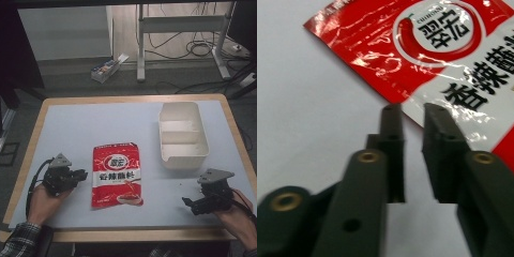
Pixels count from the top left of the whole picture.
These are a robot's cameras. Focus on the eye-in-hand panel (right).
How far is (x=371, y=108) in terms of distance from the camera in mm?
151

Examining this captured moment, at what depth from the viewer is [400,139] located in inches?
3.25

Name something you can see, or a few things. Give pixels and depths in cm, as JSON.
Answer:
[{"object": "red sauce packet", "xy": [512, 80], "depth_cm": 15.9}]

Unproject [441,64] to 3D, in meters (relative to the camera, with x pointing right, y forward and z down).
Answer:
(0.040, 0.164, -0.046)

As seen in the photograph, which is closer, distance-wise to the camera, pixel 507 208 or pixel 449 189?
pixel 507 208

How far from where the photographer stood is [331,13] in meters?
0.186

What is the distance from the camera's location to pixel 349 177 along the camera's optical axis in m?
0.068

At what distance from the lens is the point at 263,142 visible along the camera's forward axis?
13.3 cm

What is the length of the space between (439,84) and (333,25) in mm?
93

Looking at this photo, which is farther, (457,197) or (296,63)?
(296,63)

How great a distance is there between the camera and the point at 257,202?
0.118 meters

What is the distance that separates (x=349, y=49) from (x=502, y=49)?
117 millimetres

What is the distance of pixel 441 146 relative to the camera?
0.266ft

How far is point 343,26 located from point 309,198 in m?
0.151

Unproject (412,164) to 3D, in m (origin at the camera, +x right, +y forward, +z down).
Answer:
(0.016, 0.136, 0.021)

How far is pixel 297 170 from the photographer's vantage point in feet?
0.419

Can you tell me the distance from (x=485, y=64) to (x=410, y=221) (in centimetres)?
12.1

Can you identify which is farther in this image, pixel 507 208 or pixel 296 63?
pixel 296 63
